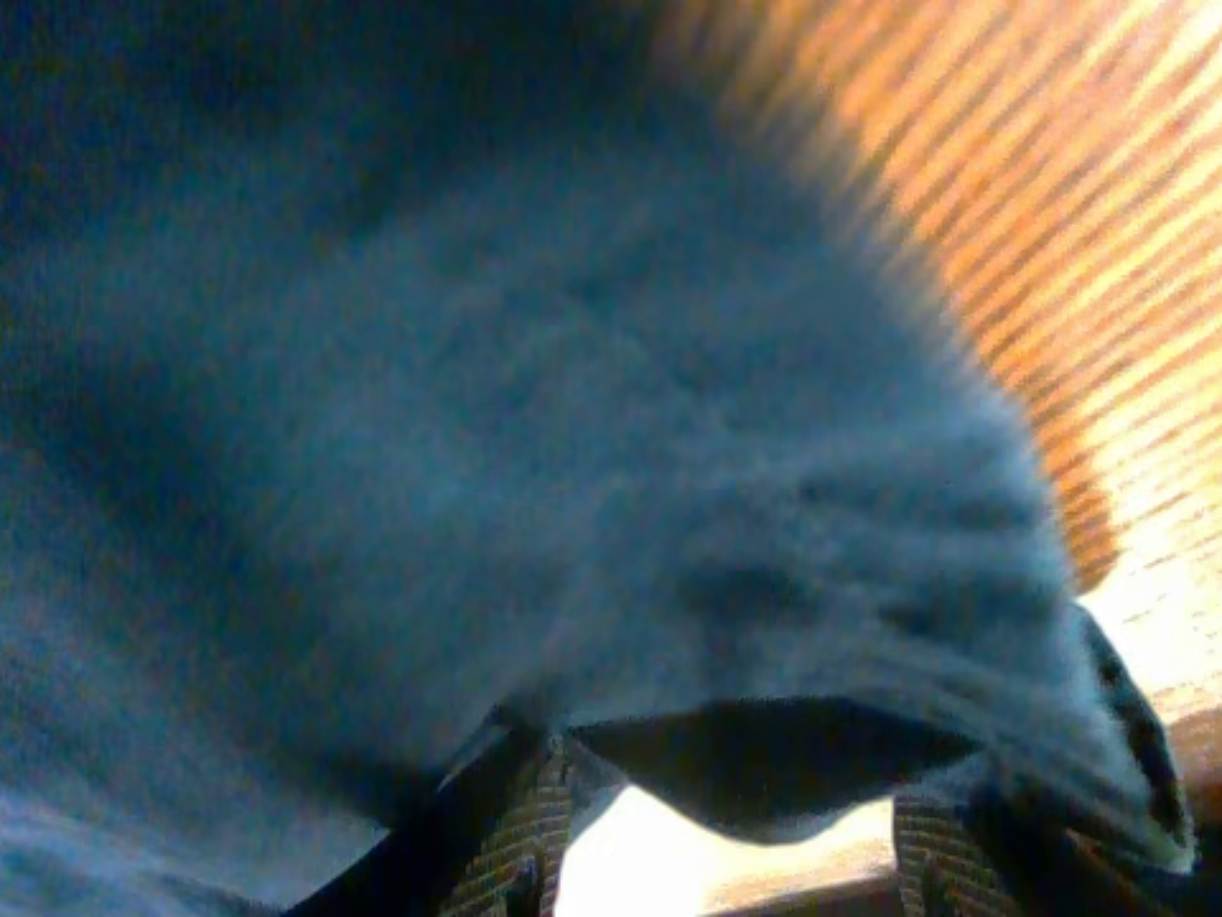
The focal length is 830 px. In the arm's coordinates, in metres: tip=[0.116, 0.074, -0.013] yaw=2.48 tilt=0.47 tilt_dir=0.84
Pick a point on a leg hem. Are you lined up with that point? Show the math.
Leg hem: pixel (838, 727)
Where the gripper would land: (726, 751)
Offset right in the picture ≈ 0.012 m
Offset up in the picture ≈ 0.007 m
Picture right, in the arm's axes = (cos(yaw), sin(yaw)) = (cos(2.48), sin(2.48)) = (-0.789, 0.614)
Picture up, in the arm's axes = (-sin(yaw), cos(yaw)) = (-0.614, -0.789)
Move = offset right × picture right + offset up × picture up = 0.012 × (-0.789, 0.614) + 0.007 × (-0.614, -0.789) = (-0.014, 0.002) m
Goal = tip + move = (0.116, 0.074) + (-0.014, 0.002) = (0.102, 0.076) m
Length of the move = √((-0.014)² + 0.002²) = 0.014 m
Lined up (within 0.02 m)? 0.014 < 0.02, so yes
